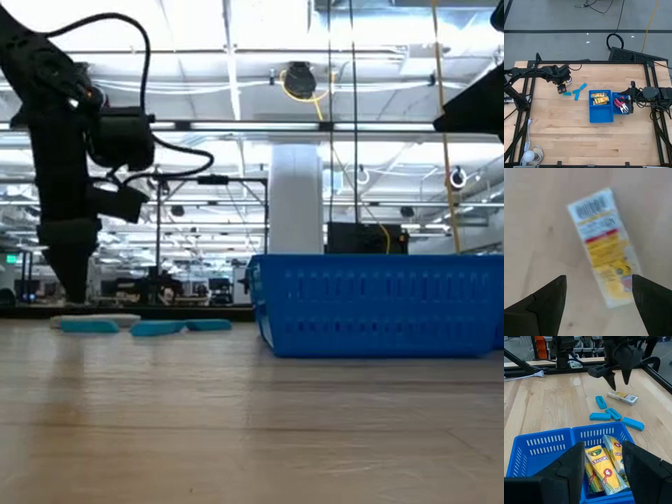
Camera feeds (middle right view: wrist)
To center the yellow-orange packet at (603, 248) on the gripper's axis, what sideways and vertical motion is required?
right 6 mm and up 18 mm
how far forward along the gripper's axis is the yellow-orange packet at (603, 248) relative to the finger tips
19 mm
